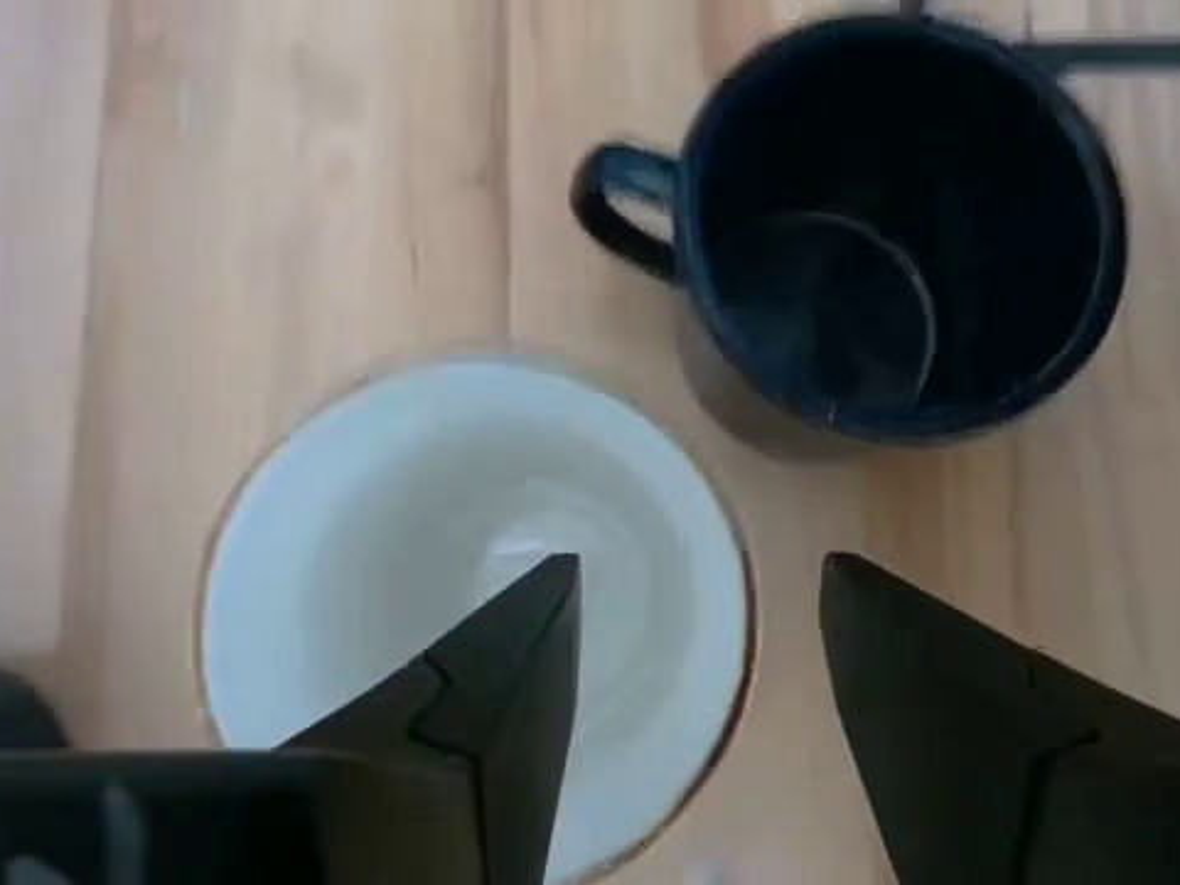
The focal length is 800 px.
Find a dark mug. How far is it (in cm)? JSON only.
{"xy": [893, 256], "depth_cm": 26.1}
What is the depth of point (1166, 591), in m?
0.25
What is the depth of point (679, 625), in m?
0.14
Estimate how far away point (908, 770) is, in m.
0.08
